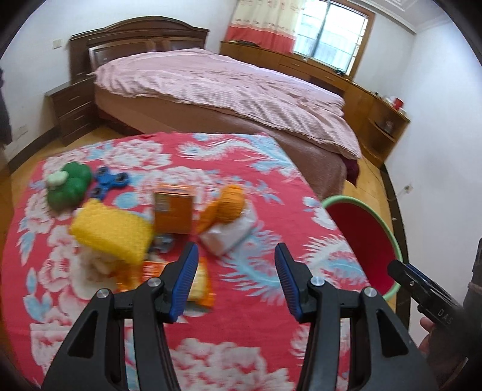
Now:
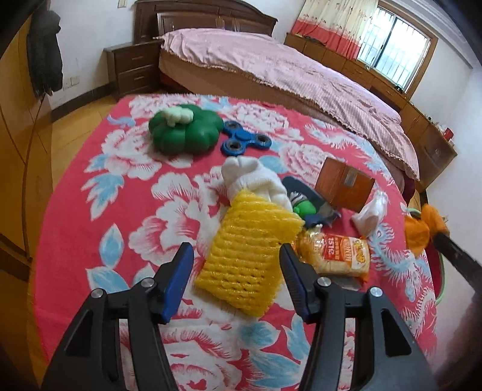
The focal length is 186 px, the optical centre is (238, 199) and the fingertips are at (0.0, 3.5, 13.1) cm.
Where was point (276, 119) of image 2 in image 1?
[148, 149]
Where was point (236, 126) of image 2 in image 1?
[104, 172]
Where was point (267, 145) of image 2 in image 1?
[124, 183]
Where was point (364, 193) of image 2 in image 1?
[184, 214]
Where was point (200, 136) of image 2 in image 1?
[70, 192]
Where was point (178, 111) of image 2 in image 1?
[54, 177]
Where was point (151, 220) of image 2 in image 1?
[47, 262]
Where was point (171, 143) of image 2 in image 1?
[54, 203]
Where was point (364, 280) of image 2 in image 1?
[204, 305]
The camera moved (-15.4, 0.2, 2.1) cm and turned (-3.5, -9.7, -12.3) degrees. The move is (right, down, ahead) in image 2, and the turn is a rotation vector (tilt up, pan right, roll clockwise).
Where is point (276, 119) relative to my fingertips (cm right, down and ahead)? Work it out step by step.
Match in image 1: (148, 149)
Lens distortion: too large to triangulate
Depth by eye ≈ 30.1 cm
Right of the camera ≈ 6.6 cm
Down from the camera ≈ -14.0 cm
Offset = (right, down, depth) - fingertips = (6.6, -14.0, 30.1) - (0.0, 3.5, 13.1) = (6.6, -17.5, 17.0) cm
Is that point where the fingertips would close? no
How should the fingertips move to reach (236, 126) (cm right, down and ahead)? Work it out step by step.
Match in image 1: (104, 172)
Lens distortion: too large to triangulate
Depth by eye ≈ 24.6 cm
Right of the camera ≈ -0.4 cm
Down from the camera ≈ -10.2 cm
Offset = (right, down, depth) - fingertips = (-0.4, -10.2, 24.6) - (0.0, 3.5, 13.1) = (-0.4, -13.7, 11.5) cm
Is that point where the fingertips would close? no
